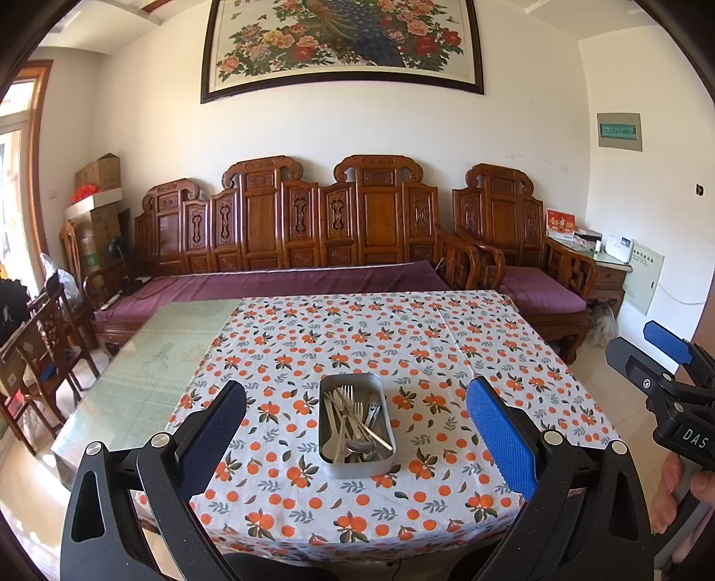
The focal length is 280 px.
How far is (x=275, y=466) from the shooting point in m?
0.403

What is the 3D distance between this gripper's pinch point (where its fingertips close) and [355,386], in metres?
0.452

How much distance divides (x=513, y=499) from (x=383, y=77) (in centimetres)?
190.3

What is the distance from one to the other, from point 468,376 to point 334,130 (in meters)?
1.488

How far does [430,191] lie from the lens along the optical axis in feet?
4.916

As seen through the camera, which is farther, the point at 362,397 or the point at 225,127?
the point at 225,127

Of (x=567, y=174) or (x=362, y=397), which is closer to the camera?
(x=362, y=397)

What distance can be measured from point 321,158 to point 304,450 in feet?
5.007

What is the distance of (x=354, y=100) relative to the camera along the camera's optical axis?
1.306 meters

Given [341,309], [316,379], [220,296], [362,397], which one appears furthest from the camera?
[220,296]

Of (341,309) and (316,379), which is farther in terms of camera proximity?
(341,309)

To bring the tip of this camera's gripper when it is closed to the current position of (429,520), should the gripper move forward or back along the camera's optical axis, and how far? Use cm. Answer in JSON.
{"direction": "forward", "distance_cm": 18.0}

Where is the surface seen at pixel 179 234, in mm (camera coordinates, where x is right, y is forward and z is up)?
(-1193, 1530, 466)

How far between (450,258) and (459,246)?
0.149 m

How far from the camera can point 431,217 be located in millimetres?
1542

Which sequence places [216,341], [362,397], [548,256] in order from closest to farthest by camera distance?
[362,397] → [216,341] → [548,256]

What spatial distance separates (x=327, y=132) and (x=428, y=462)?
164.9 centimetres

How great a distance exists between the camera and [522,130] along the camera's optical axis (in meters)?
1.340

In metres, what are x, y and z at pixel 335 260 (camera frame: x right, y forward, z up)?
(-0.125, 1.596, 0.254)

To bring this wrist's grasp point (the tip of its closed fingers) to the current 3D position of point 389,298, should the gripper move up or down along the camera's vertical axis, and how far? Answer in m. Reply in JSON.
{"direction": "up", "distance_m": 0.054}

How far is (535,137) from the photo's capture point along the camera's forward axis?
1.350 metres

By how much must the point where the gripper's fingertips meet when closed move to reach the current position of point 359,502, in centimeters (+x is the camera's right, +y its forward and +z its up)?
(0.4, 21.7, -27.3)

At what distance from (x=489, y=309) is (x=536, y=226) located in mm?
1141

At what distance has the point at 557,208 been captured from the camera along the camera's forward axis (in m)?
1.534

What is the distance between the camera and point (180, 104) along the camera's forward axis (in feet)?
3.922

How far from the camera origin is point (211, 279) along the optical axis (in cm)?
146.5

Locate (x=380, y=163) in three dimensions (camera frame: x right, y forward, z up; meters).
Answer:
(0.135, 1.444, 0.814)
